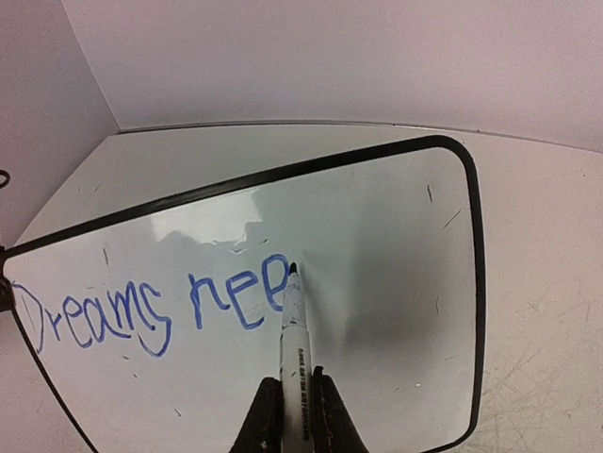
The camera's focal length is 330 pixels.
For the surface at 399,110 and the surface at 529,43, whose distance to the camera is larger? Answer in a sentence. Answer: Comparing the surface at 399,110 with the surface at 529,43, the object at greater depth is the surface at 399,110.
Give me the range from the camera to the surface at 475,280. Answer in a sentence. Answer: Looking through the camera, the surface at 475,280 is about 0.157 m away.
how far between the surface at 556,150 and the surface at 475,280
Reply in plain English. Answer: Straight-line distance, the surface at 556,150 to the surface at 475,280: 0.440 m.
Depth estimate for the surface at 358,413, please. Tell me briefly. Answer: The depth at the surface at 358,413 is 0.176 m.
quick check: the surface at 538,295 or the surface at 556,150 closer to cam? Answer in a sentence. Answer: Between the surface at 538,295 and the surface at 556,150, the one closer to the camera is the surface at 538,295.
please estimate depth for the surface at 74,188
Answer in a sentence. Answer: From the look of it, the surface at 74,188 is 0.585 m from the camera.
